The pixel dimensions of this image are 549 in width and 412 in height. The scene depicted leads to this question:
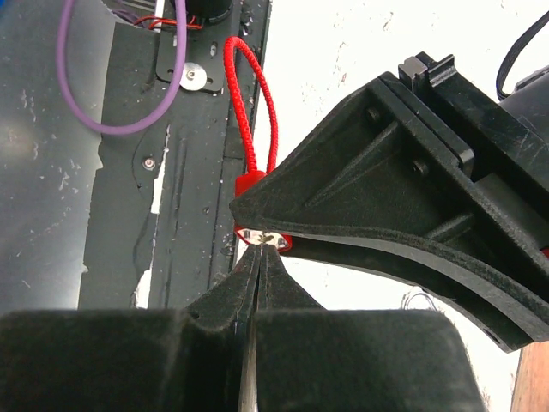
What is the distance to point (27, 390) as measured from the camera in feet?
0.097

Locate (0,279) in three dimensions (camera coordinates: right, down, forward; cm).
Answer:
(-24.9, 6.4, 30.0)

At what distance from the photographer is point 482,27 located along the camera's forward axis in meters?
0.482

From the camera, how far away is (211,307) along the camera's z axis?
0.080 meters

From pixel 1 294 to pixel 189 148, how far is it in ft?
0.713

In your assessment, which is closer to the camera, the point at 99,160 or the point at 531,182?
the point at 531,182

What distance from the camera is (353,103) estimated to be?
13.2 centimetres

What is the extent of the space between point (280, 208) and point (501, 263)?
3.12 inches

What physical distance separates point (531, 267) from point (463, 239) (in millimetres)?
21

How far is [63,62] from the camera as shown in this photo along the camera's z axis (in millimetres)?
314

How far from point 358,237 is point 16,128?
33.5cm

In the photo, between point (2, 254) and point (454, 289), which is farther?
point (2, 254)

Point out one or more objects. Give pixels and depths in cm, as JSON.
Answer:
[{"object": "silver glint", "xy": [260, 236], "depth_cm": 15.8}]

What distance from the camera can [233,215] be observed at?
151 mm

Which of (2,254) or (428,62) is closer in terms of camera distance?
(428,62)

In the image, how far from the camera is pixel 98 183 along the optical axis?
0.325m

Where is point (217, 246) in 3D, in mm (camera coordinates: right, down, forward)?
(-64, 42, 367)

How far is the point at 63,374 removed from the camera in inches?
1.19
